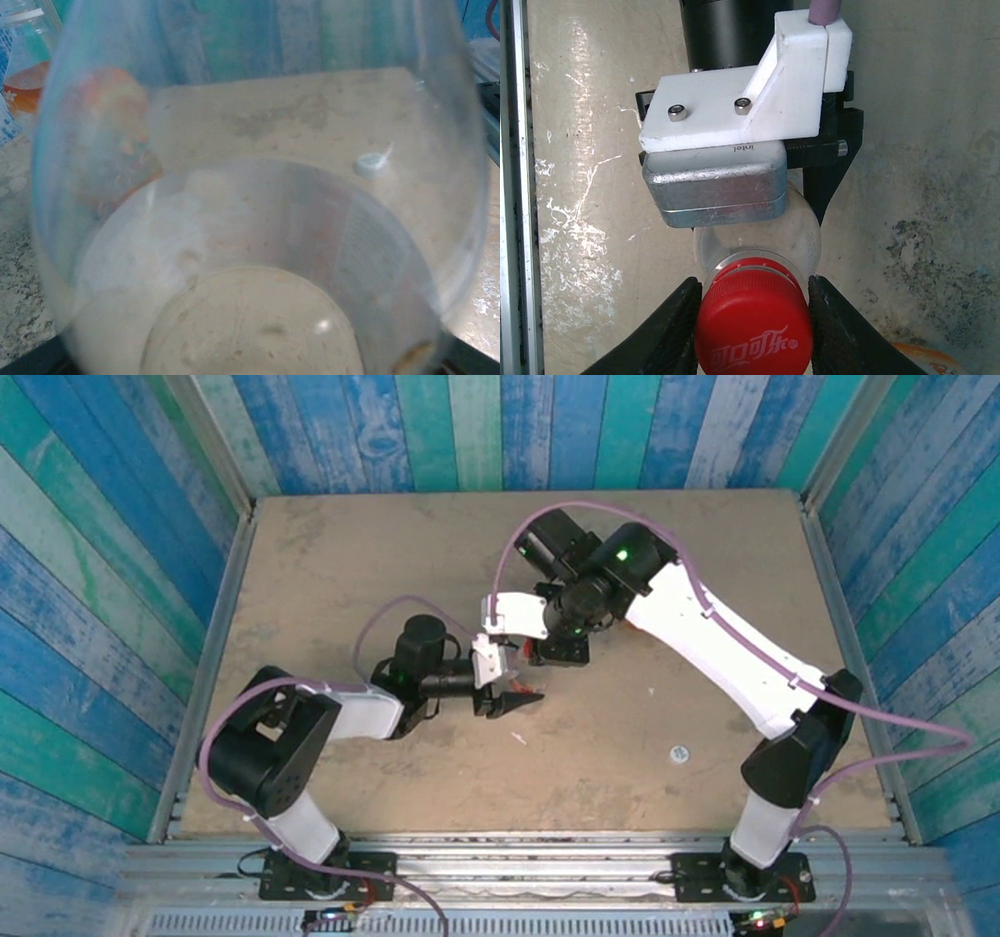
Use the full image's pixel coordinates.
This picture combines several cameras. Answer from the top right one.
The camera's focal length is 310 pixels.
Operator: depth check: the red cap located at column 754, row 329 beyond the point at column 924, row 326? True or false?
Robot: false
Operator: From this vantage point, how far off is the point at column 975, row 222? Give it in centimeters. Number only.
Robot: 35.7
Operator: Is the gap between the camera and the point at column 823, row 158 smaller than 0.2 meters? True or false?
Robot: true
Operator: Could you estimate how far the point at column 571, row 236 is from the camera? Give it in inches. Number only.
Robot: 11.9
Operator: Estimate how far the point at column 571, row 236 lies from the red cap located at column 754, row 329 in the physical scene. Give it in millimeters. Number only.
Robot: 288
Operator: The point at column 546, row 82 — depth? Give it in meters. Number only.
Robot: 0.285
